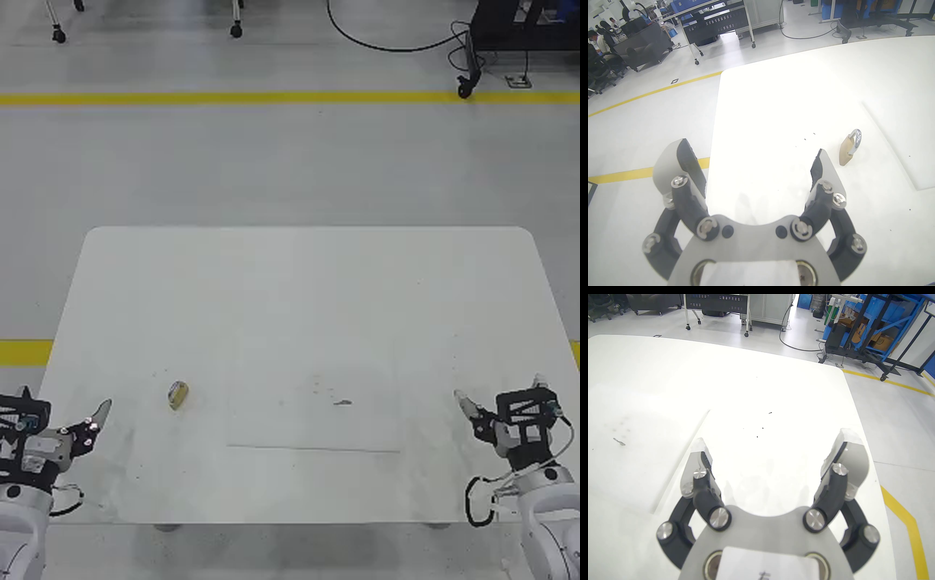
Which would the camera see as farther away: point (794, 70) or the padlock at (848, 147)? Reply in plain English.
Comparing point (794, 70) with the padlock at (848, 147), the object at greater depth is point (794, 70).
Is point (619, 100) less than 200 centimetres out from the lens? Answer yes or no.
no
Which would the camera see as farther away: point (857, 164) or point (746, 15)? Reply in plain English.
When point (857, 164) and point (746, 15) are compared by camera distance, the farther is point (746, 15).
